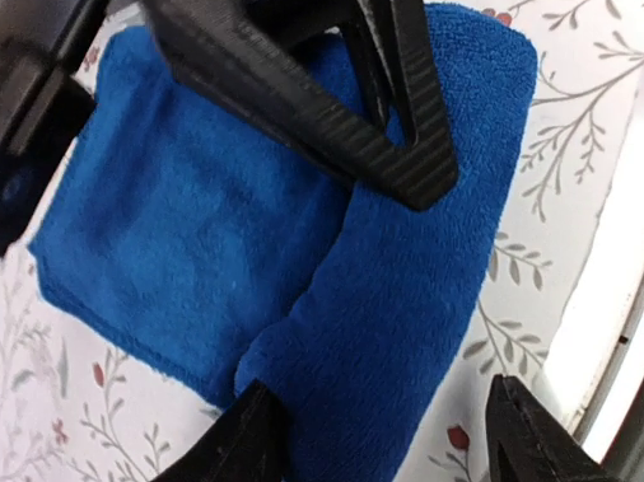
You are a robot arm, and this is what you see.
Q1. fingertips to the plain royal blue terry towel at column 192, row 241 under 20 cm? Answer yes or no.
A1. Yes.

